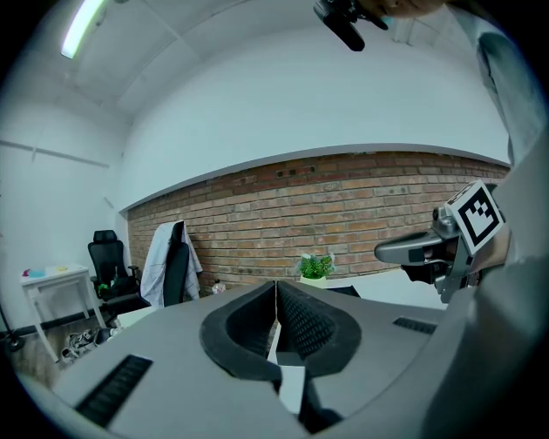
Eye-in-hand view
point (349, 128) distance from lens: 21 inches
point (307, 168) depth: 28 inches
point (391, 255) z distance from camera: 6 inches
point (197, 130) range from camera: 31 inches
